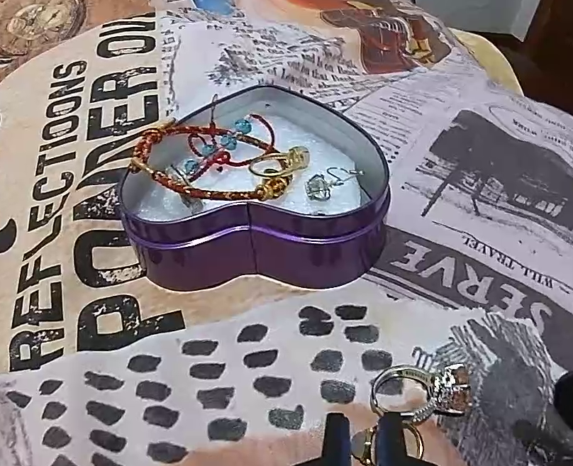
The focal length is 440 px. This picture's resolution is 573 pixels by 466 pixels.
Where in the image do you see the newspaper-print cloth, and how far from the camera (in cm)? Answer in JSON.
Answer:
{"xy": [507, 199], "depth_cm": 18.9}

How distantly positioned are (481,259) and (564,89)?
204.6 cm

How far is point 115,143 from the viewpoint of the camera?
0.217m

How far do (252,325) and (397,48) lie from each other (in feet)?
1.011

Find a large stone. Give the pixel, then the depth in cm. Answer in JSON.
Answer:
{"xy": [454, 391], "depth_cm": 12.6}

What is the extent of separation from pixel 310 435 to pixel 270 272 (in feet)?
0.209

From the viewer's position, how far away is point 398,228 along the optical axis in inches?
7.12

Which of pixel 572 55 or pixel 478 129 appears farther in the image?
pixel 572 55

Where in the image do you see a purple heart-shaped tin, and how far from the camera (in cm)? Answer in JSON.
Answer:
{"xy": [256, 243], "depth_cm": 15.4}

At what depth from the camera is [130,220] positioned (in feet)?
0.479

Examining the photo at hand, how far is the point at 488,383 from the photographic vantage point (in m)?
0.126

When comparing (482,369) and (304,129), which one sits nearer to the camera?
(482,369)

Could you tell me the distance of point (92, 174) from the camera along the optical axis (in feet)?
0.630

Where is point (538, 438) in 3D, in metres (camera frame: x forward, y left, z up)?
(0.111, -0.080, -0.064)

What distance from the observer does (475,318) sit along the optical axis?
142mm

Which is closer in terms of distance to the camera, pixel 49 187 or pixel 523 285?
pixel 523 285

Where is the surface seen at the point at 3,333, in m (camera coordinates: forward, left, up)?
(0.139, 0.111, -0.031)

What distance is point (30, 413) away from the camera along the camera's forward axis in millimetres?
114

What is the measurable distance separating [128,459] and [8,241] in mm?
126

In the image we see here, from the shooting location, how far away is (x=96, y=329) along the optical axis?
0.148 m

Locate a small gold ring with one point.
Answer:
[364,450]
